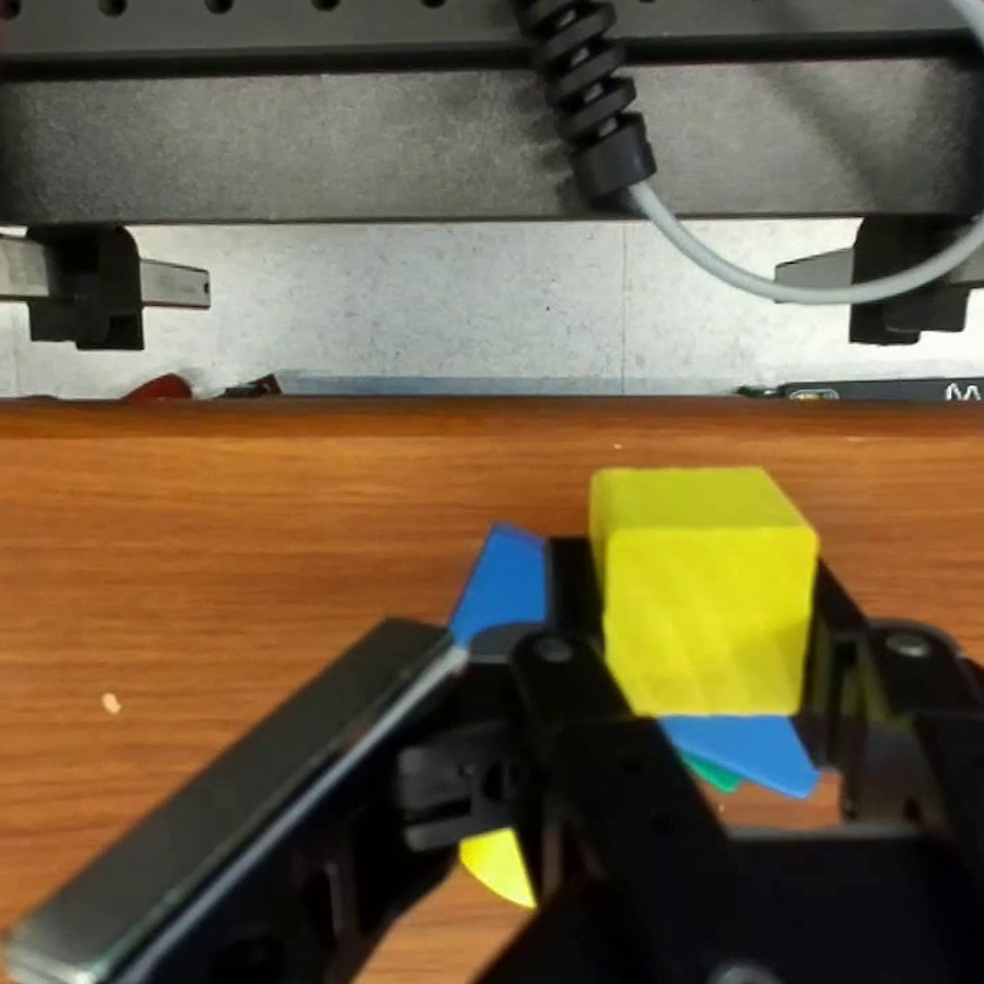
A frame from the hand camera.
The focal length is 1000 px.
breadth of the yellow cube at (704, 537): 3.0 centimetres
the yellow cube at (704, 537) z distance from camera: 14.4 centimetres
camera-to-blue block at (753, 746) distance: 21.5 centimetres
